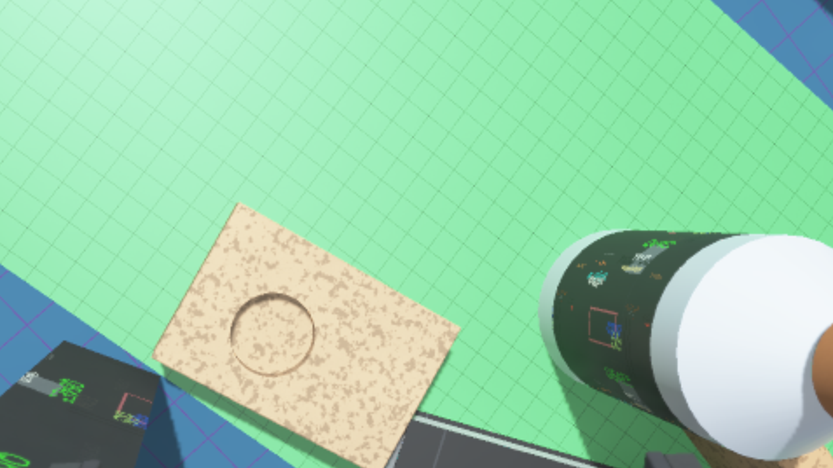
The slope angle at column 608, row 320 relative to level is 90°.
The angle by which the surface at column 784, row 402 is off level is 58°.
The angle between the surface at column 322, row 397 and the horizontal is 0°.
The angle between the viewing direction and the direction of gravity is 13°.
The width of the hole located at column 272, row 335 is 3 centimeters.
